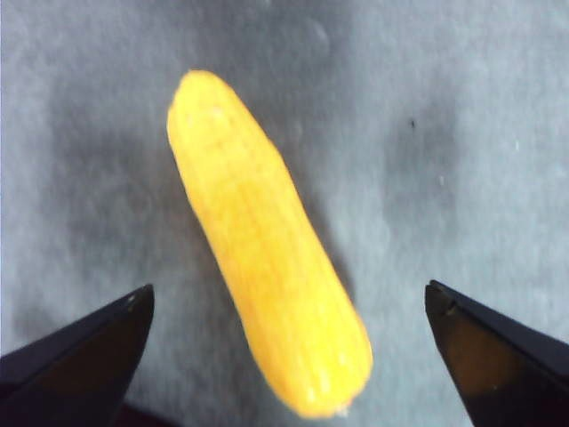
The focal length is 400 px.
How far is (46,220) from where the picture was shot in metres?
0.179

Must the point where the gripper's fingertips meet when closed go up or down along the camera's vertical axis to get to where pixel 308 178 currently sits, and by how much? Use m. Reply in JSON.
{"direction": "up", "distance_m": 0.044}

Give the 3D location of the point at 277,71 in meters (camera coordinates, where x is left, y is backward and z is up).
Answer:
(0.006, -0.193, 0.068)

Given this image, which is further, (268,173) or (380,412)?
(380,412)

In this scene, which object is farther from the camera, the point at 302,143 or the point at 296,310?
the point at 302,143

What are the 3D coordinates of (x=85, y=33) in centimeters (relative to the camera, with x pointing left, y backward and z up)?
(9.3, -18.3, 8.1)

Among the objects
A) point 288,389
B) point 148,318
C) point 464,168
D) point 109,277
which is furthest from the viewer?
point 464,168

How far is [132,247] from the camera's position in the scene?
0.601ft

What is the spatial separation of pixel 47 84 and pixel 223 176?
0.094m

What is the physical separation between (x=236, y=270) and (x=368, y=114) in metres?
0.101

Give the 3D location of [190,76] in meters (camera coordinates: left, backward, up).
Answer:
(0.042, -0.169, 0.057)

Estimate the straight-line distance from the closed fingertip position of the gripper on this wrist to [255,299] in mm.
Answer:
27

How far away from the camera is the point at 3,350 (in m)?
0.175

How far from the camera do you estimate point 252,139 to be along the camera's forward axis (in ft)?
0.529

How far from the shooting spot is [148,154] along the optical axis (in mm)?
185

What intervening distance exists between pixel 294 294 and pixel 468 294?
0.099 m

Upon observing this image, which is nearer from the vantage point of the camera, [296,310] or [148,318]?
[148,318]

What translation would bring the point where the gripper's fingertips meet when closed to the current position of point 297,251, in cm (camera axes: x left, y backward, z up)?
(-0.2, -2.5, 1.2)

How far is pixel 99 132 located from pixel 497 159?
192 mm

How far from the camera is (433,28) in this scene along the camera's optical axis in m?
0.203

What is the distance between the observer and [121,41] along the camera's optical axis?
18.5 centimetres

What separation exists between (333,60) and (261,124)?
47mm

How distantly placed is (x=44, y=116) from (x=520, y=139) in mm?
228

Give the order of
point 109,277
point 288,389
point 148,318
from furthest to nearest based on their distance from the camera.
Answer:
point 109,277 > point 288,389 > point 148,318

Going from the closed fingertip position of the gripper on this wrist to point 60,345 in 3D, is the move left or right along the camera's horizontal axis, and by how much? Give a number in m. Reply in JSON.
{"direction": "left", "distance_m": 0.051}

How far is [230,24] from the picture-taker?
191 mm

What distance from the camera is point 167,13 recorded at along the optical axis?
18.7 centimetres
